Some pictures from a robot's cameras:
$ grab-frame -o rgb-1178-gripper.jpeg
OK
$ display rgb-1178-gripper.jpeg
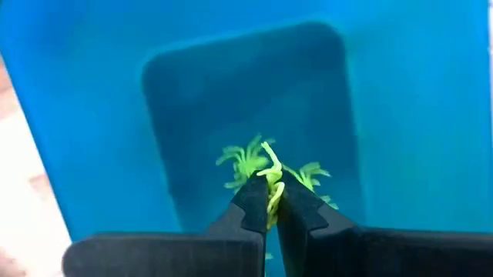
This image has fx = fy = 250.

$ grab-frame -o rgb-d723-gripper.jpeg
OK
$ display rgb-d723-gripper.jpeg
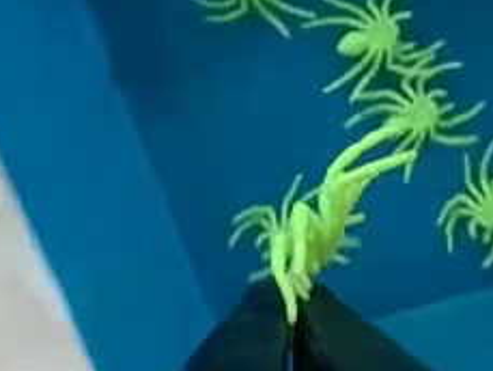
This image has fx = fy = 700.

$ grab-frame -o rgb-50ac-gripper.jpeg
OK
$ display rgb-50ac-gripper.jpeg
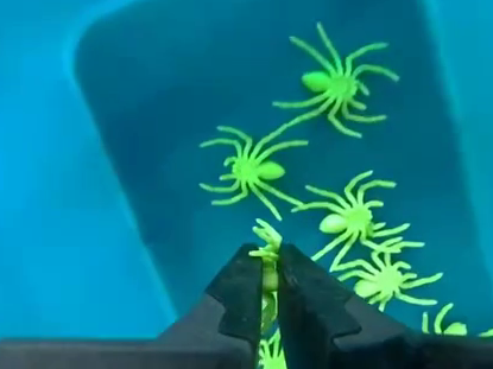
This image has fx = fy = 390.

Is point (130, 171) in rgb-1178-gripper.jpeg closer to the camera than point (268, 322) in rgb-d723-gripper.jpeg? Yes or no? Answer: no
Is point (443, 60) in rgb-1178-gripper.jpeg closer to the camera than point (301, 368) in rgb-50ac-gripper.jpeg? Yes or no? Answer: no
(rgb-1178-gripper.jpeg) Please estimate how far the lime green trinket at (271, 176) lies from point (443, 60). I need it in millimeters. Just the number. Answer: 118
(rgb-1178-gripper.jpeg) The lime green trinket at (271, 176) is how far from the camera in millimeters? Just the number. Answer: 97
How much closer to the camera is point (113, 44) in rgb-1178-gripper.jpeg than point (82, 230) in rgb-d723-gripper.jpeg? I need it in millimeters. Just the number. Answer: 32
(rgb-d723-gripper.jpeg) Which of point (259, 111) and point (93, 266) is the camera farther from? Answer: point (259, 111)
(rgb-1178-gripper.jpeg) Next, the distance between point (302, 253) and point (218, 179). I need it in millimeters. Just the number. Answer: 76
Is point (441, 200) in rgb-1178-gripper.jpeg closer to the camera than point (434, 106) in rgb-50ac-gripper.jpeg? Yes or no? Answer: no
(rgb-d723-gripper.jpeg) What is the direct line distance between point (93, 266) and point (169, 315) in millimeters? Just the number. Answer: 35
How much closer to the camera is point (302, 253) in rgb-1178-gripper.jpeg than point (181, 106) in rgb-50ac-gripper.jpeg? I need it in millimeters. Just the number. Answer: 55
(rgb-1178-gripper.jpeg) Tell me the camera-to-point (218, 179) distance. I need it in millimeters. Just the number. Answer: 135
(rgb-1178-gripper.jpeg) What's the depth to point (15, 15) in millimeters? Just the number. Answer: 117
